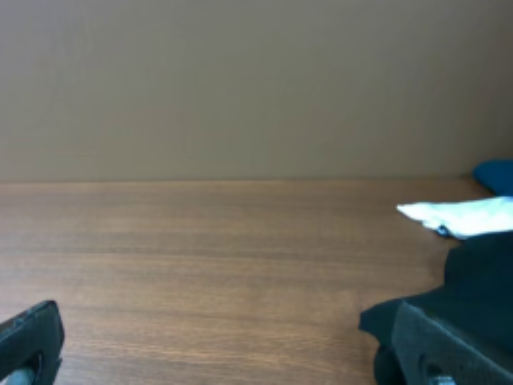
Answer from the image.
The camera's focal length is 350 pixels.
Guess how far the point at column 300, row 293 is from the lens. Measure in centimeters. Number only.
36.9
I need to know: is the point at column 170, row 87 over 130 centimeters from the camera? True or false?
False.
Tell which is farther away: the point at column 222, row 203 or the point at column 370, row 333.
point at column 222, row 203
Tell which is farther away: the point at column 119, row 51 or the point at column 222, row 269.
point at column 119, row 51
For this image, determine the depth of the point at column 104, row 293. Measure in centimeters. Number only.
37.7
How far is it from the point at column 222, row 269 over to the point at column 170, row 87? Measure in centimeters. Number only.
32.1
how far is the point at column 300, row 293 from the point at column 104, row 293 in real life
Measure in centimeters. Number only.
21.6
